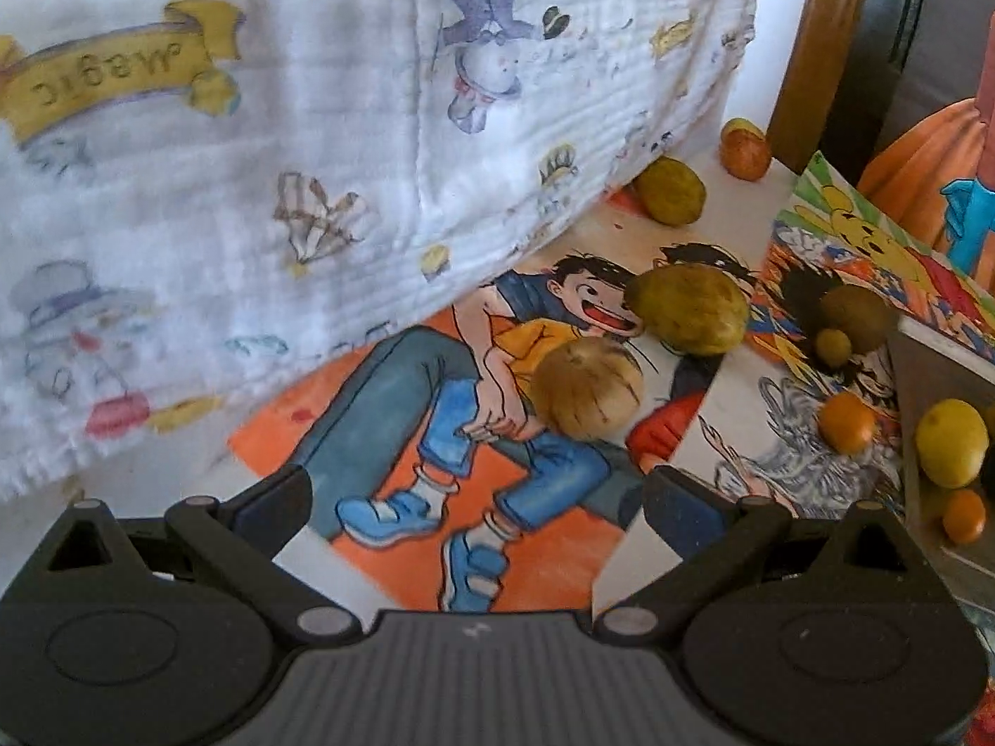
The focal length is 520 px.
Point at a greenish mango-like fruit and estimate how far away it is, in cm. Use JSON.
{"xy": [690, 311], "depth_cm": 26.7}
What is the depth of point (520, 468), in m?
0.217
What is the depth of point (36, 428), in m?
0.110
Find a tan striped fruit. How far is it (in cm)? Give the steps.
Position in the image: (587, 389)
Edge pixels: (537, 365), (638, 408)
Apparent span = √((638 - 537)² + (408 - 365)²) = 110 px
Actual span ≈ 4.8 cm
Depth = focal length × actual span / apparent span = 520 × 4.8 / 110 = 22.7 cm
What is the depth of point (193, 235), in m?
0.122
